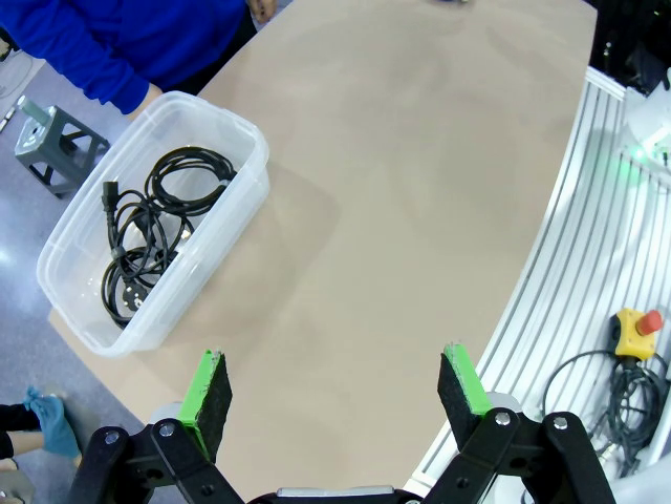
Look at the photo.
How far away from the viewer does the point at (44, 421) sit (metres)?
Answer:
1.182 metres.
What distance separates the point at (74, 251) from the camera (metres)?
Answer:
0.459 metres.
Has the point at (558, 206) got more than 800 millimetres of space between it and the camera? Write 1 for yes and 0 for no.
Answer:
0
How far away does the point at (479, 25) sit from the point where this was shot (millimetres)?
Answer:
603 millimetres.
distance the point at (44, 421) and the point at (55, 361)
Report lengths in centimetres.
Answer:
33.7 centimetres.
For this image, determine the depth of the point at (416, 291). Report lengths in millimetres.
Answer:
471 millimetres.
